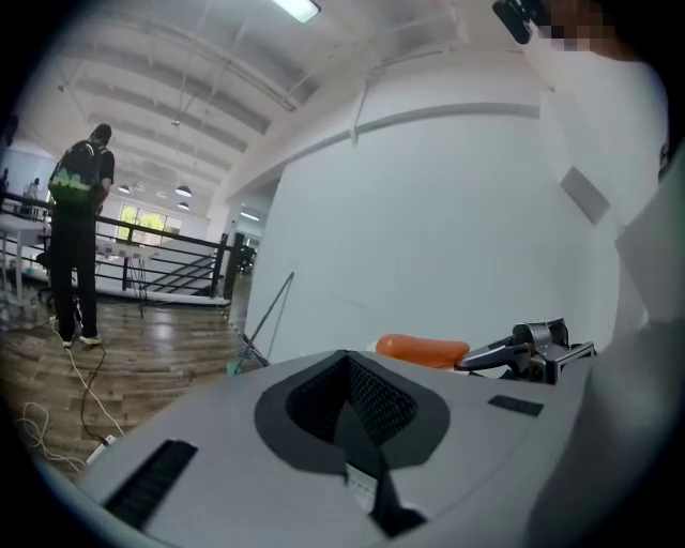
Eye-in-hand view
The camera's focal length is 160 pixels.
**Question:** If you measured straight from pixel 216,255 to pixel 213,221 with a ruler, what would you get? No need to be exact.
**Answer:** Around 282 cm.

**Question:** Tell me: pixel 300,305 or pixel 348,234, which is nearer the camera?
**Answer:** Pixel 348,234, it seems.

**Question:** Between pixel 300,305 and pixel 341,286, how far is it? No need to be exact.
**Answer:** 38 cm

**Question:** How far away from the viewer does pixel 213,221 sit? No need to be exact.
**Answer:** Around 406 cm.

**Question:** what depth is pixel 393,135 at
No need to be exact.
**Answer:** 86 cm or so.

